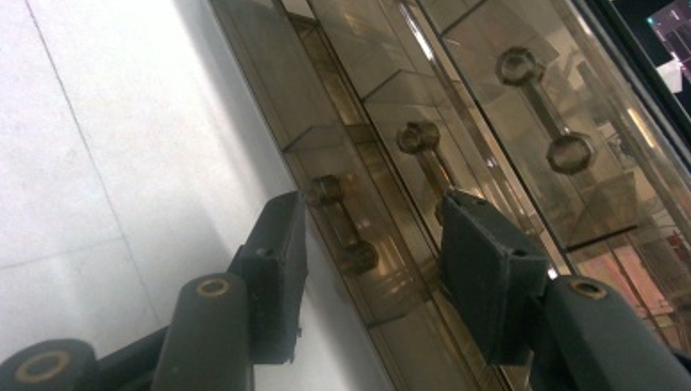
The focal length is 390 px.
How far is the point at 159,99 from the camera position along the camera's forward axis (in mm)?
124

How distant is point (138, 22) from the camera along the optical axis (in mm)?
132

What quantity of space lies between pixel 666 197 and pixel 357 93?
8.4cm

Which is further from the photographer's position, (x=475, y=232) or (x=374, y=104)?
(x=374, y=104)

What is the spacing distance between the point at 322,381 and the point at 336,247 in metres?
0.042

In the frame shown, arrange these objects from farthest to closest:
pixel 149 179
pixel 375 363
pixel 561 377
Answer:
pixel 375 363 → pixel 149 179 → pixel 561 377

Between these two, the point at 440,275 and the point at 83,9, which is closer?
the point at 440,275

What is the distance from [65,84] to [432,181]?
4.08 inches

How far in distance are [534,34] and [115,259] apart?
0.393ft

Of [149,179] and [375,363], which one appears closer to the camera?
[149,179]

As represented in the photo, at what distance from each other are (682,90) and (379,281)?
160.2cm

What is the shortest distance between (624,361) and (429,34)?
0.097 metres

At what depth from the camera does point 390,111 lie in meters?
0.122

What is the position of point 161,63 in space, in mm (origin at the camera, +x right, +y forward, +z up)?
(-62, 131, 45)

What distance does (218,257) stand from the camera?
0.114m

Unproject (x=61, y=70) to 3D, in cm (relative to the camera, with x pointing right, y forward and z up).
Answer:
(-7.9, 10.6, 3.5)

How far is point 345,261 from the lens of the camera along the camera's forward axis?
0.120 meters

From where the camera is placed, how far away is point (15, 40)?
0.332ft

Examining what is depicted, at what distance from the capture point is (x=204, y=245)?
11.3cm

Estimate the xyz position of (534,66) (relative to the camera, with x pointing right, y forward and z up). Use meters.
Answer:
(0.047, 0.097, 0.032)

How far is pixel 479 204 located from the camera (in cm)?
9.0

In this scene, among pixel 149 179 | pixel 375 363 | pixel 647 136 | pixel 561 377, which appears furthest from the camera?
pixel 375 363

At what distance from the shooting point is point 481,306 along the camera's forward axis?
7.7 centimetres
